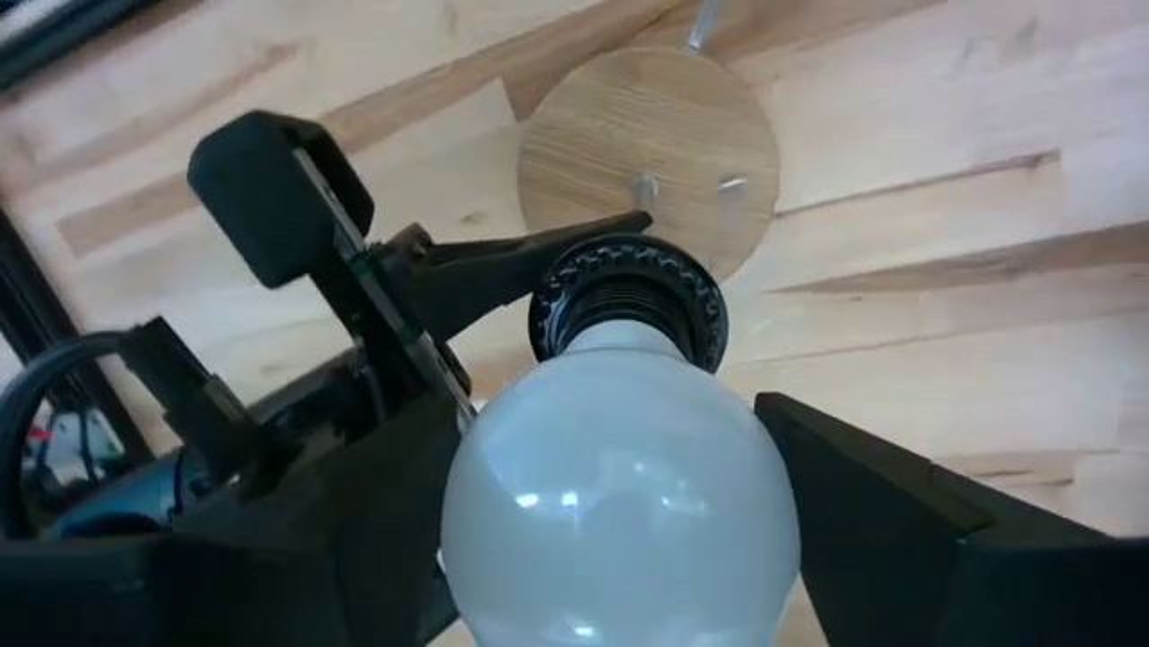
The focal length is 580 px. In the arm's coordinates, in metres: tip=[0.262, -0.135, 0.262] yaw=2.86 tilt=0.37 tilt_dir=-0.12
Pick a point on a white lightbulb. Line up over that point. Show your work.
White lightbulb: at (618, 504)
Where the gripper would land: (749, 186)
Error right in the picture ≈ 0.007 m (measured parallel to the ground, though from here the point appears left of the landing spot)
Error up in the picture ≈ 0.005 m (measured parallel to the ground, though from here the point appears below the landing spot)
Picture right, in the arm's axes = (cos(yaw), sin(yaw)) = (cos(2.86), sin(2.86)) = (-0.961, 0.278)
Picture up, in the arm's axes = (-sin(yaw), cos(yaw)) = (-0.278, -0.961)
Move = error right * picture right + error up * picture up = 0.007 * (-0.961, 0.278) + 0.005 * (-0.278, -0.961) = (-0.008, -0.003) m
Target = tip + move = (0.262, -0.135) + (-0.008, -0.003) = (0.254, -0.138) m
Length of the move = sqrt((-0.008)^2 + (-0.003)^2) = 0.009 m
Lined up to begin with (within 0.02 m)? 0.009 < 0.02, so yes
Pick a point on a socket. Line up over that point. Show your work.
Socket: at (627, 308)
Where the gripper would land: (749, 186)
Error right in the picture ≈ -0.012 m
Error up in the picture ≈ 0.005 m (measured parallel to the ground, though from here the point appears below the landing spot)
Picture right, in the arm's axes = (cos(yaw), sin(yaw)) = (cos(2.86), sin(2.86)) = (-0.961, 0.278)
Picture up, in the arm's axes = (-sin(yaw), cos(yaw)) = (-0.278, -0.961)
Move = error right * picture right + error up * picture up = -0.012 * (-0.961, 0.278) + 0.005 * (-0.278, -0.961) = (0.010, -0.008) m
Target = tip + move = (0.262, -0.135) + (0.010, -0.008) = (0.272, -0.143) m
Length of the move = sqrt(0.010^2 + (-0.008)^2) = 0.013 m
Lined up to begin with (within 0.02 m)? 0.013 < 0.02, so yes
